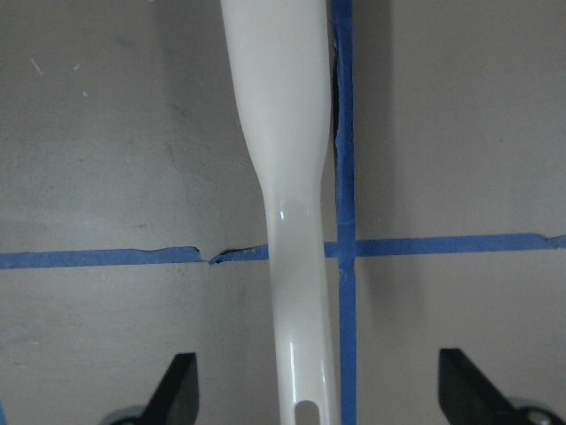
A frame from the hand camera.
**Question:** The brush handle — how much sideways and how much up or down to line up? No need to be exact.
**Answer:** 2 centimeters left, 12 centimeters up.

